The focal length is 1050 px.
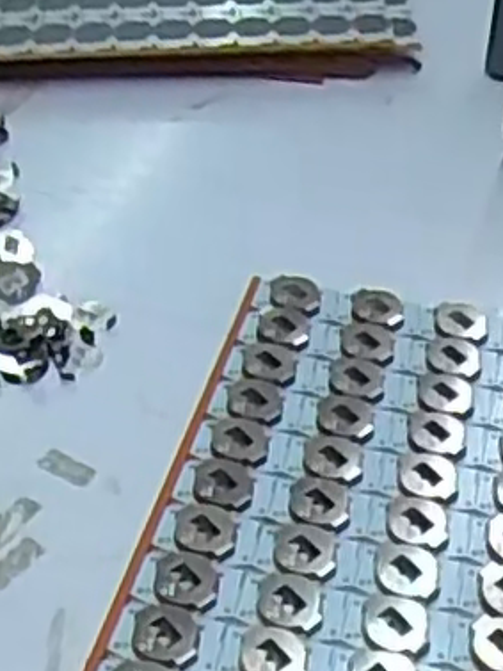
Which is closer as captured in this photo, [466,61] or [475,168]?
[475,168]

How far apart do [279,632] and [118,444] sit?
9.1cm

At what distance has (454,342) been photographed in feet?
1.190

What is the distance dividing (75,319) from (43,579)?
10.8 cm

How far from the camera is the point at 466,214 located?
1.395 ft

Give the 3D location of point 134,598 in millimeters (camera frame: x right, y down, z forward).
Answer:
(-33, 74, 293)

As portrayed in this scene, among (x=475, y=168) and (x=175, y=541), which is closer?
(x=175, y=541)

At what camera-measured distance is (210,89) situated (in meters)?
0.500

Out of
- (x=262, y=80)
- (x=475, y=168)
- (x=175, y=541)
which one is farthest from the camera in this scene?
(x=262, y=80)

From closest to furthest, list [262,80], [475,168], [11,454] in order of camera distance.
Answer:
[11,454]
[475,168]
[262,80]

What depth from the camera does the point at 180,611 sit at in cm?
28.7

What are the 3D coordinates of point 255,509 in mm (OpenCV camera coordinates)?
(1, 53, 316)

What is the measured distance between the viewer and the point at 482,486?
0.317 metres

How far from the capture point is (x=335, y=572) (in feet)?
0.971

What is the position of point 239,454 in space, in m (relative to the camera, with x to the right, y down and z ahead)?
(-0.004, 0.037, 0.328)

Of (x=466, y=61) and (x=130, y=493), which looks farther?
(x=466, y=61)

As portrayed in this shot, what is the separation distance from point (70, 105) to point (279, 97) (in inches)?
3.72

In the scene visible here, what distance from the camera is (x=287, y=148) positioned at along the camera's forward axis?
45.9cm

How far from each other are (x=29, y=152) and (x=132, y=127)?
0.156 ft

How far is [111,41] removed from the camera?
19.67 inches

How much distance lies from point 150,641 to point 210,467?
63mm

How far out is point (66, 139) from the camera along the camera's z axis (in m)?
0.475
